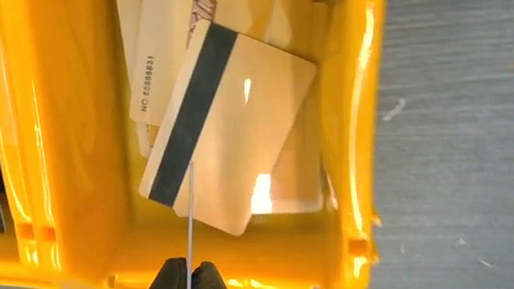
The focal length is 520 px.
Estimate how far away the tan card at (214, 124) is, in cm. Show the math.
Physical span ≈ 5.3 cm
Opposite edges: (169, 106), (279, 151)
Span in pixels = √((279 − 169)² + (151 − 106)²) = 119 px
Depth = focal length × physical span / span in pixels = 520 × 5.3 / 119 = 23.2 cm
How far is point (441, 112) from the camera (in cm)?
22.6
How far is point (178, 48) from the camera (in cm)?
22.0
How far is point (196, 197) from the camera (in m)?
0.242
